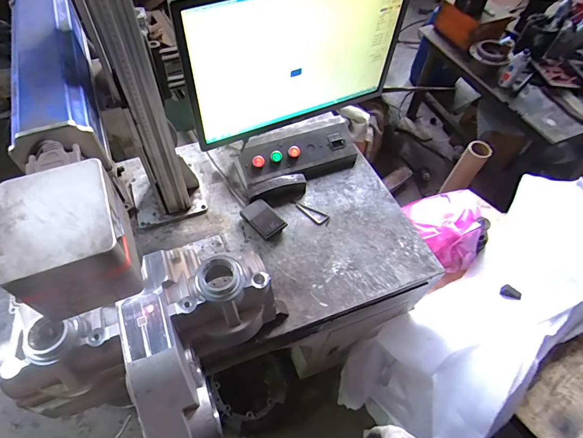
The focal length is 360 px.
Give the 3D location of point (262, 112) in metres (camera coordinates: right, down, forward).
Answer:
(-0.060, -0.216, 0.727)

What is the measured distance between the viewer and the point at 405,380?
1.042 metres

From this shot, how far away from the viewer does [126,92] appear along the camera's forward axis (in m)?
0.588

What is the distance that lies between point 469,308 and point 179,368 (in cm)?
90.3

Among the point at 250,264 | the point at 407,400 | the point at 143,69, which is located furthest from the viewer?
the point at 407,400

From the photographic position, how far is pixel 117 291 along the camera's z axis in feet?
1.169

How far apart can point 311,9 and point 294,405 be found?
52.27 inches

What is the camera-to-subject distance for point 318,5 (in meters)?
0.629

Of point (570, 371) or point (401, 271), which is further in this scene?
point (570, 371)

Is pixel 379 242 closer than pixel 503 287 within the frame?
Yes

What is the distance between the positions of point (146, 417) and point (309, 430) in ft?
3.410

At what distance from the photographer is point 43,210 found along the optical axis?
31.7 cm

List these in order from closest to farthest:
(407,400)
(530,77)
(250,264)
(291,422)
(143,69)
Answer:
1. (143,69)
2. (250,264)
3. (407,400)
4. (291,422)
5. (530,77)

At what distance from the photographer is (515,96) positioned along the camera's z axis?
2.421 m

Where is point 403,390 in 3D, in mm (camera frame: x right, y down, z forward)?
(311, 481, 1037)

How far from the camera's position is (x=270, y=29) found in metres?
0.653

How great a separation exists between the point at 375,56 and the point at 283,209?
0.409 m

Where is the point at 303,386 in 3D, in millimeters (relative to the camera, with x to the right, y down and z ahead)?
(43, 656, 1414)

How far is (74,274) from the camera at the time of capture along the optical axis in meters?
0.306

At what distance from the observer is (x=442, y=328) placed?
1.099 m

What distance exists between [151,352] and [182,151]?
0.624 meters

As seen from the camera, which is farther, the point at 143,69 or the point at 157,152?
the point at 157,152

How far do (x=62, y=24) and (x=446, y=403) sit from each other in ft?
3.726
